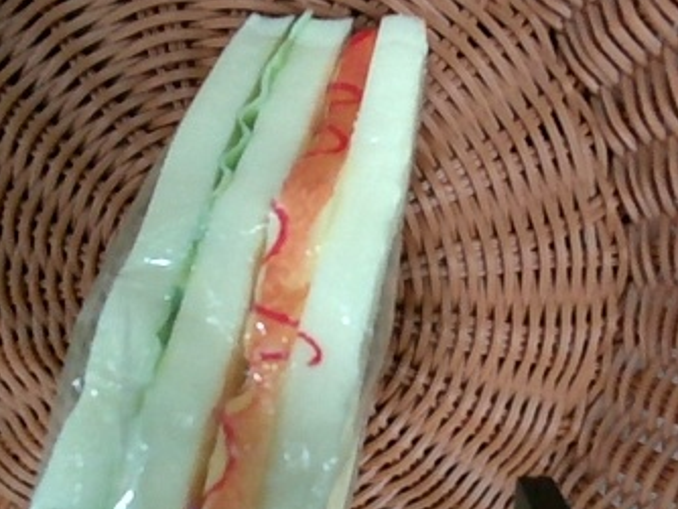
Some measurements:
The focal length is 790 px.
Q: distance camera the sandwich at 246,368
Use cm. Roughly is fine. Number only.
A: 15
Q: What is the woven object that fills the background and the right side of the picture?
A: It is a brown wicker basket.
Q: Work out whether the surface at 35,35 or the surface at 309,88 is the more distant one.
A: surface at 35,35
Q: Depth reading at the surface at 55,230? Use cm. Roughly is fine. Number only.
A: 23
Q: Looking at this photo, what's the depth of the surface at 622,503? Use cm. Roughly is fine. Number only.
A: 21
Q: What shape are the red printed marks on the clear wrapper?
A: They are thin, curved strokes, some of them like hooks.
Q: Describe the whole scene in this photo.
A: A sandwich in clear plastic wrap lies in a brown woven basket. It has white bread layers with a green leafy filling on one side and an orange-red filling on the other. A small dark object pokes in at the bottom edge of the view.
